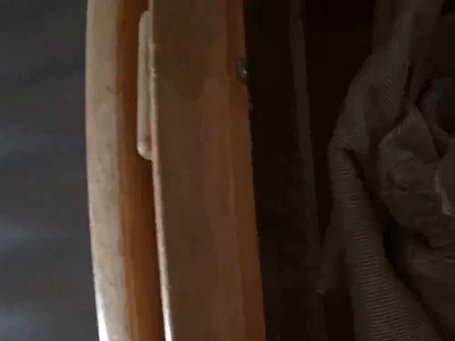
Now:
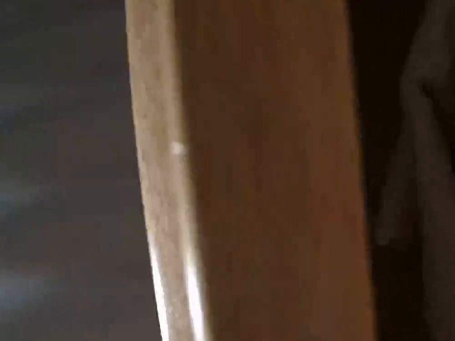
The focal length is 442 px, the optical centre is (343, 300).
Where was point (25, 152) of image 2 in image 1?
[22, 194]
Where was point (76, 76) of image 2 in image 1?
[75, 124]
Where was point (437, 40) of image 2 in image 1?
[359, 116]
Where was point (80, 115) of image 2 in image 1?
[77, 162]
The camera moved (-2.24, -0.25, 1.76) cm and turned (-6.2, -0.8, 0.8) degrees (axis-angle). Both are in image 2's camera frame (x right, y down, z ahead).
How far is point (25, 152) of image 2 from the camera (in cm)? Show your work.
Same point in image 1: (22, 194)
Lens distortion: too large to triangulate
Depth by eye ≈ 93.7 cm
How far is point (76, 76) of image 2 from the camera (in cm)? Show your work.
Same point in image 1: (75, 124)
Lens distortion: too large to triangulate
Depth by eye ≈ 90.3 cm
